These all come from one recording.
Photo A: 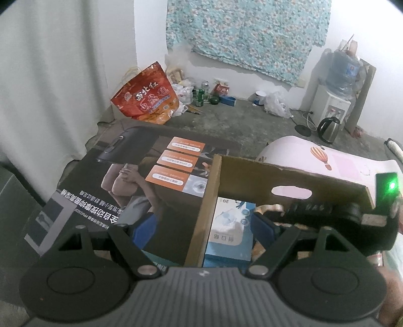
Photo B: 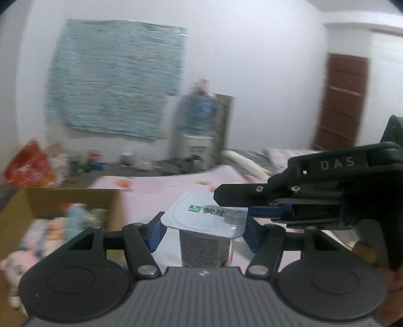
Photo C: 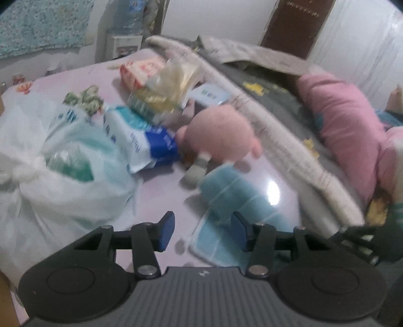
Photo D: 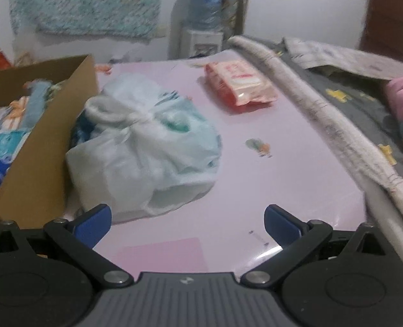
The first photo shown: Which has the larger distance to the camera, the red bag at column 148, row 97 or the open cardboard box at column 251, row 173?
red bag

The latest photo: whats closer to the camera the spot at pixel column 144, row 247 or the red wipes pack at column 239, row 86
spot at pixel column 144, row 247

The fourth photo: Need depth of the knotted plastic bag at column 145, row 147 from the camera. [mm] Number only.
266

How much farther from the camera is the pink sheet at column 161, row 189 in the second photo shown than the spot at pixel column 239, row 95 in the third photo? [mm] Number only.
233

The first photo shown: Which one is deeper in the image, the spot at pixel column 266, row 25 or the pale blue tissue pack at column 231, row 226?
spot at pixel column 266, row 25

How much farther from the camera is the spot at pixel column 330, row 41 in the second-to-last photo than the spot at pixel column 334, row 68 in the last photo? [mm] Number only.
902

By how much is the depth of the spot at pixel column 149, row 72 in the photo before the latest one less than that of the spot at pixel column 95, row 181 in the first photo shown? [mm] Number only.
82

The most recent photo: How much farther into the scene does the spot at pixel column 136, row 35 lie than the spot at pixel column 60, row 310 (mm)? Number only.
1639

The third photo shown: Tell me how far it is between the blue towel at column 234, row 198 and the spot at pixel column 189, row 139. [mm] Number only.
111

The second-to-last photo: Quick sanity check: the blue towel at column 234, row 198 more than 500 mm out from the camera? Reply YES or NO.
NO

